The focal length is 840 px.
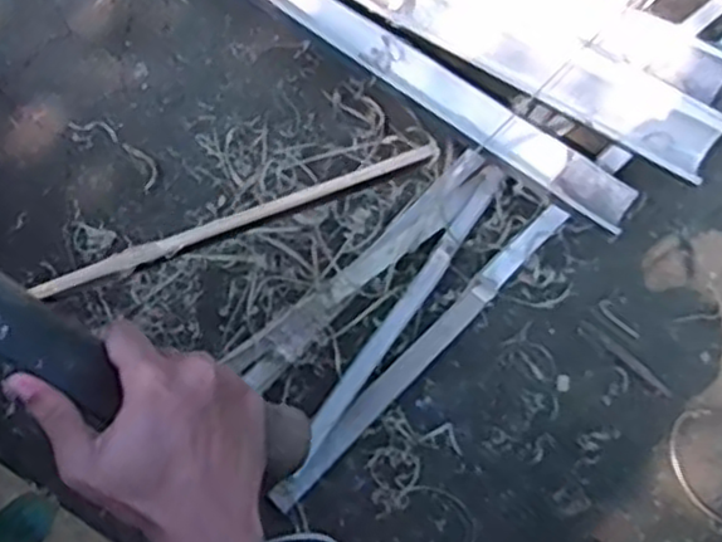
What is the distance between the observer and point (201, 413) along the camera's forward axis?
0.40m

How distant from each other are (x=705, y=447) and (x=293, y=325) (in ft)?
1.67

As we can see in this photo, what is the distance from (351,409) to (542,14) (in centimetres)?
57.1

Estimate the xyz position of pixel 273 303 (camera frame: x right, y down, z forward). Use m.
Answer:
(-0.113, 0.038, 1.028)

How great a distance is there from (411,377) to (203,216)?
324 mm

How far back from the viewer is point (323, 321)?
1.02 m

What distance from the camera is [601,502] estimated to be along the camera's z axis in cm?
107.5

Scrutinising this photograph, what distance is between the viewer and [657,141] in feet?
3.70

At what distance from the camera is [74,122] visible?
3.461 feet

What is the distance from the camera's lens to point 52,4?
1.10 meters

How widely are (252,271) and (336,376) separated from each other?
165mm

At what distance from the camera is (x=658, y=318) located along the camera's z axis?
1128 mm

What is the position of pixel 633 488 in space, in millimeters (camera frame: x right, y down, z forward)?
(307, 250, 1085)

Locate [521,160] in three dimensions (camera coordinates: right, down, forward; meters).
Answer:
(0.190, -0.142, 1.085)

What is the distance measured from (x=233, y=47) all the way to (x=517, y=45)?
0.38 m

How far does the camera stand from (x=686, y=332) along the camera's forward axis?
1.13 meters

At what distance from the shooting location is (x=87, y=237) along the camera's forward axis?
1023mm
